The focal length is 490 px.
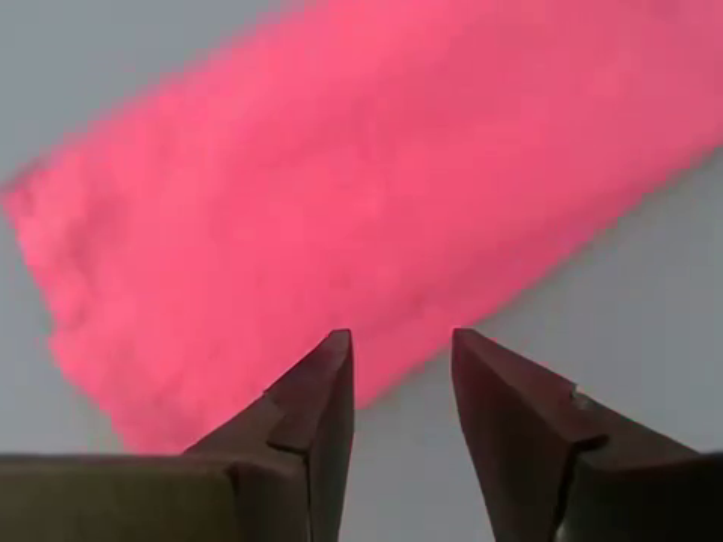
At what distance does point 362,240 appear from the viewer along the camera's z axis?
0.567ft

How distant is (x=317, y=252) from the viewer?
0.173 m

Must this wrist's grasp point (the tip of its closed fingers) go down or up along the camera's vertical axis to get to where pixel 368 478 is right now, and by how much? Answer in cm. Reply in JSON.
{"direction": "down", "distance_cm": 5.1}

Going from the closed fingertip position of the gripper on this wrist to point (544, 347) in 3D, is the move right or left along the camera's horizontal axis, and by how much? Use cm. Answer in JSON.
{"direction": "right", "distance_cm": 5.4}

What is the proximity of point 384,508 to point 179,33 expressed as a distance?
18.4 centimetres

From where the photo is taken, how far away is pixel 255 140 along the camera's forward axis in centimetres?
17.5

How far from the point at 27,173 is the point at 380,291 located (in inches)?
5.34

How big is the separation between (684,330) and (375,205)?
0.116 metres

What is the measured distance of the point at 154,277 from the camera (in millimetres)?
173

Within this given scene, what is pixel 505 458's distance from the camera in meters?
0.076

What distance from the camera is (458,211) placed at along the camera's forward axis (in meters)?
0.173

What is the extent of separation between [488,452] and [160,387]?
0.421 ft

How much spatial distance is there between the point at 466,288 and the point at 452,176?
0.130 ft

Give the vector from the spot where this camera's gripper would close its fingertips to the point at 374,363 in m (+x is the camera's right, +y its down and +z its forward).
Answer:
(-0.005, 0.012, 0.061)

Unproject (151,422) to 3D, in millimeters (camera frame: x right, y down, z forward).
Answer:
(-74, 54, 171)

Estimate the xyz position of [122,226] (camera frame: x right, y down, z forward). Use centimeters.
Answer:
(-8.6, -1.6, 17.4)

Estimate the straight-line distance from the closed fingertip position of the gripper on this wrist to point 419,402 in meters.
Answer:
0.066

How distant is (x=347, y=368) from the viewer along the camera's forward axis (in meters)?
0.087

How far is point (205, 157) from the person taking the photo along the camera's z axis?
6.89 inches

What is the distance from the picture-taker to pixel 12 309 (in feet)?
0.569

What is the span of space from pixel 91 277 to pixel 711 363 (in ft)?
0.723

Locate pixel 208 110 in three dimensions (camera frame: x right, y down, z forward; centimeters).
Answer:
(-5.5, -5.8, 17.6)
